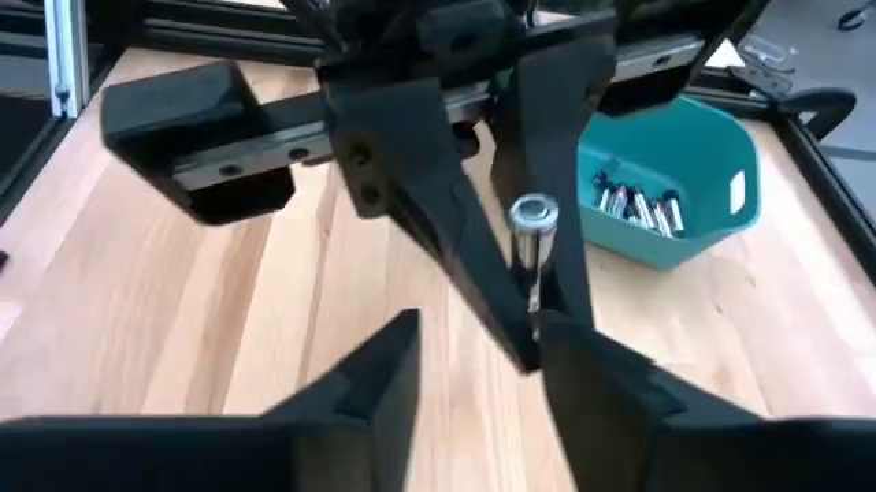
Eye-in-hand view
How much should the hand move in the plane at right angles to the fingers to point right at the silver battery near (534, 213)?
Options: 1.2 centimeters right, 2.6 centimeters up | 1.2 centimeters right, 2.6 centimeters down
Answer: 1.2 centimeters right, 2.6 centimeters up
Guess how far the teal tray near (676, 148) is from the lens.
Options: 41.3 centimeters | 25.9 centimeters | 16.3 centimeters
Answer: 41.3 centimeters
Measured only along the gripper's pointing direction, how far away from the fingertips is the silver battery near (534, 213) in centimeters?
Answer: 0.8 centimeters
Relative to the gripper, is the teal tray on the left?
Options: No | Yes
Answer: No
